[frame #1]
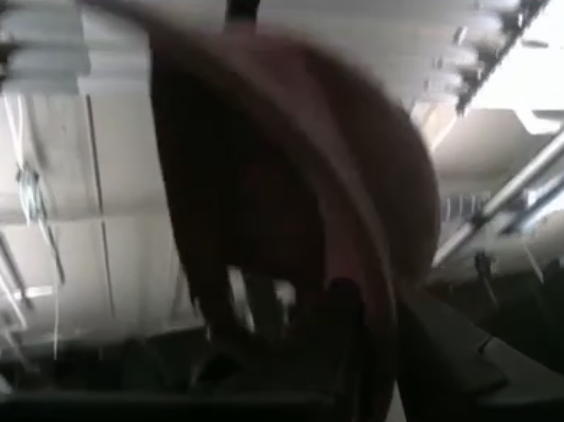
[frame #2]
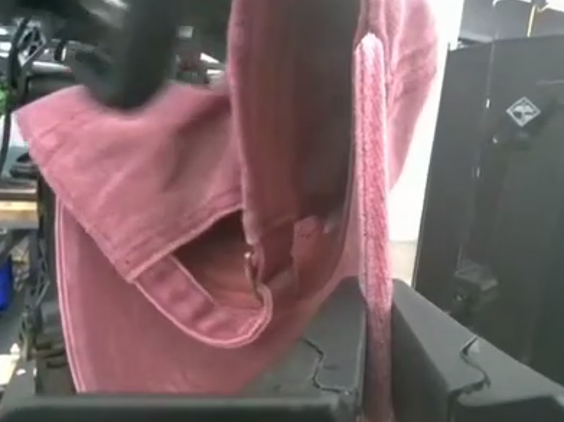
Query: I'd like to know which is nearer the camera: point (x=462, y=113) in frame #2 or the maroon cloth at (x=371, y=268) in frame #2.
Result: maroon cloth at (x=371, y=268) in frame #2
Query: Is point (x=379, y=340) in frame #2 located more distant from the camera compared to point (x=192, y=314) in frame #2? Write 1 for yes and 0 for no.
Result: 0
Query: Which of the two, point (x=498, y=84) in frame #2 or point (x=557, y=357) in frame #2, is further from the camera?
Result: point (x=498, y=84) in frame #2
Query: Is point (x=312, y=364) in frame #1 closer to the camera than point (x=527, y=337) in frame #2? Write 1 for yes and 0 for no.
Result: 1
